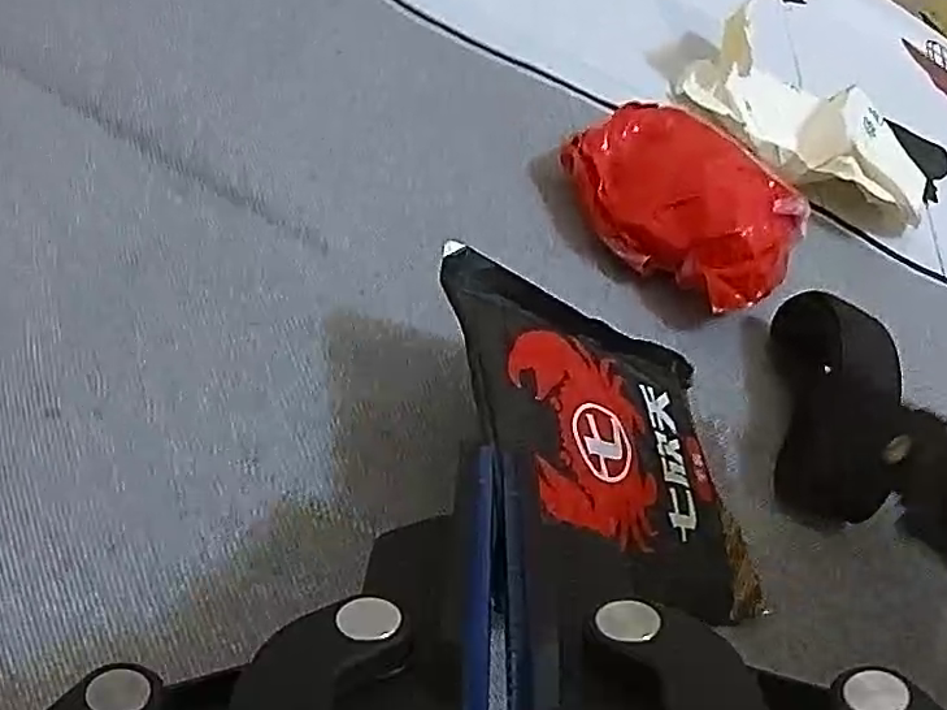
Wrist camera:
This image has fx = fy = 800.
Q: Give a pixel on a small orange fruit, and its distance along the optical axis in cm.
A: I can't find the small orange fruit in this picture.
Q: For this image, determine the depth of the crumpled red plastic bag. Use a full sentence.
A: The depth at the crumpled red plastic bag is 21.3 cm.
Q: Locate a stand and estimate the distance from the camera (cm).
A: I can't tell, because I don't see any stand.
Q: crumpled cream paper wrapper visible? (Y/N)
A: Y
